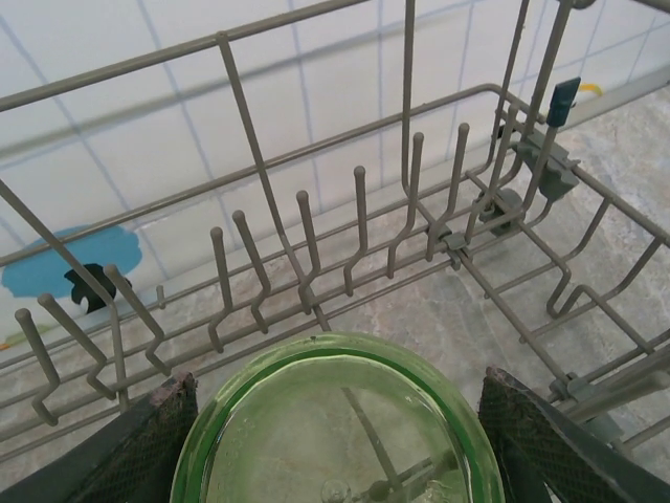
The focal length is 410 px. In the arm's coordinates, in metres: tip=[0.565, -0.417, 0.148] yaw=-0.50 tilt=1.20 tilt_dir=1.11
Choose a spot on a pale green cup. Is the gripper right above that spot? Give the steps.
Pale green cup: at (335, 430)
Going straight down, the gripper lands at: (339, 394)
Offset right in the picture ~ -0.002 m
Offset up in the picture ~ -0.008 m
Picture right, in the arm's axes = (cos(yaw), sin(yaw)) = (cos(-0.50), sin(-0.50)) = (0.878, -0.479)
Picture up, in the arm's axes = (-sin(yaw), cos(yaw)) = (0.479, 0.878)
Move = offset right * picture right + offset up * picture up = -0.002 * (0.878, -0.479) + (-0.008) * (0.479, 0.878) = (-0.006, -0.006) m
Target = tip + move = (0.565, -0.417) + (-0.006, -0.006) = (0.559, -0.423) m
Length of the move = sqrt((-0.006)**2 + (-0.006)**2) = 0.008 m
Lined up (within 0.02 m)? 0.008 < 0.02, so yes
